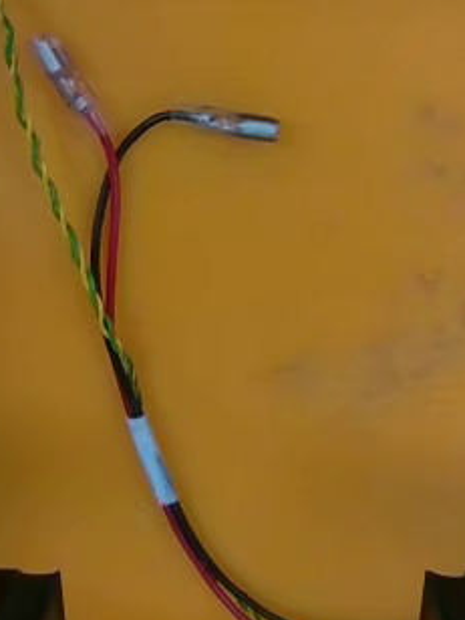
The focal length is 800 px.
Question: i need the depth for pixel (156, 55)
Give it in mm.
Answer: About 155 mm

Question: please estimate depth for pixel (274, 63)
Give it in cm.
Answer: About 15 cm

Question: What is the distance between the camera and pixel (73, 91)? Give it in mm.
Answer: About 158 mm

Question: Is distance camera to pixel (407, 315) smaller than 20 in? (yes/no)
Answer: Yes

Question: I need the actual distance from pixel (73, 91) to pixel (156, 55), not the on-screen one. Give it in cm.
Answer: About 2 cm

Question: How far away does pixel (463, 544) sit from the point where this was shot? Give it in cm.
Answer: About 19 cm

